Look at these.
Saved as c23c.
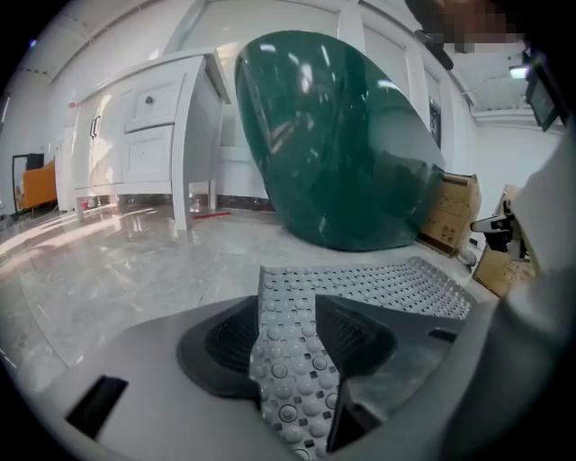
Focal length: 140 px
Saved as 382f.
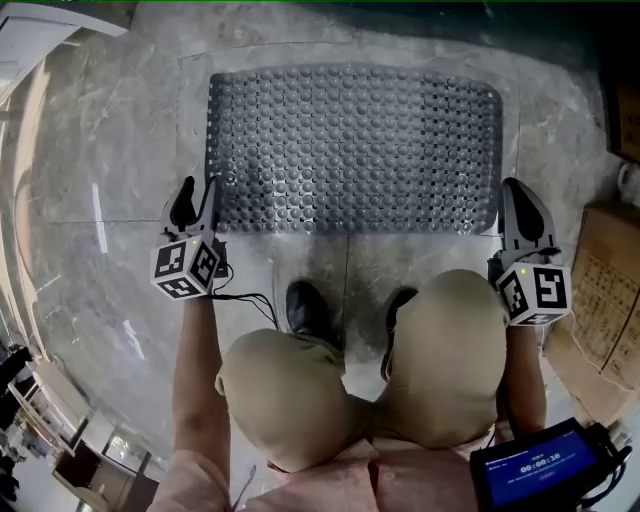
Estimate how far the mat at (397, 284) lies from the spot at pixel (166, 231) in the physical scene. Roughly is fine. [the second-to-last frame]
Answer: 84 cm
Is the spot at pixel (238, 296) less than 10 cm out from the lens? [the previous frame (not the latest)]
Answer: Nope
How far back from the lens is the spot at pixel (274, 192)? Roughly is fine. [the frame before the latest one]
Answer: 49 cm
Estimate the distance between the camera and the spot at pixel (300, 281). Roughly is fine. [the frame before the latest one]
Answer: 32 cm
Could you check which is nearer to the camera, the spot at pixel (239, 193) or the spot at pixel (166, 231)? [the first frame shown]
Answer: The spot at pixel (166, 231)
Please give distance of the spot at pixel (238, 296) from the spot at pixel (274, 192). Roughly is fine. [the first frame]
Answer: 37 cm
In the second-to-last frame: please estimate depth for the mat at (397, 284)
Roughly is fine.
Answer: 31 cm
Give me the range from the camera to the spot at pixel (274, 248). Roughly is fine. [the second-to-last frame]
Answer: 46 cm
